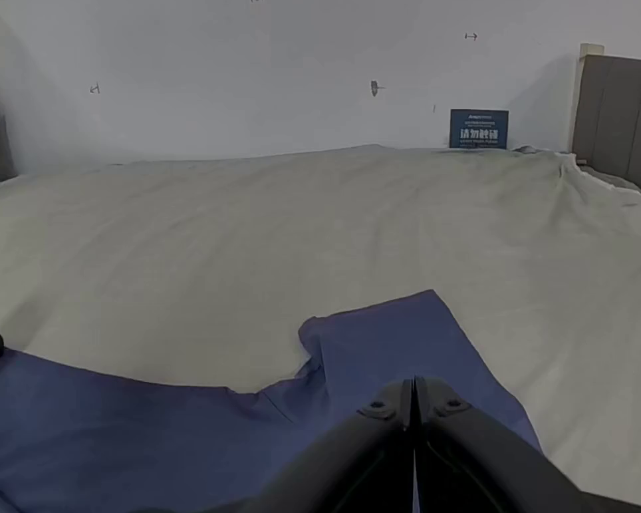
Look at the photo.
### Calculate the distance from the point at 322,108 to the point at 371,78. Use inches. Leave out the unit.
6.5

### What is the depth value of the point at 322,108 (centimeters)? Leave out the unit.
103.9

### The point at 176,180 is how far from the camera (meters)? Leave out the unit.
0.919

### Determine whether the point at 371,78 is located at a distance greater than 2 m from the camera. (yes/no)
No.

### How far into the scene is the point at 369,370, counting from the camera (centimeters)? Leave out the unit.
34.9

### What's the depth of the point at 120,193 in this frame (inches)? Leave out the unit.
34.5

